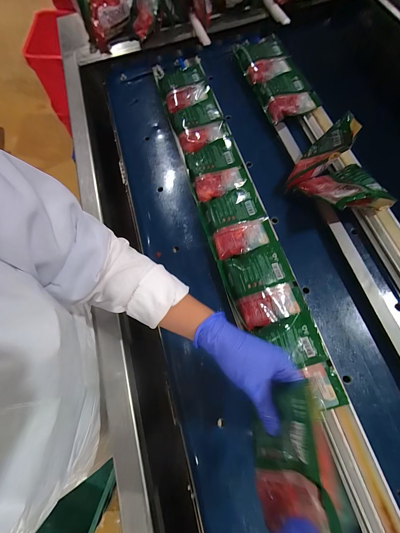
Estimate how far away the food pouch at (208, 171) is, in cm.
52.8
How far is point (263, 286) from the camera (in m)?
0.420
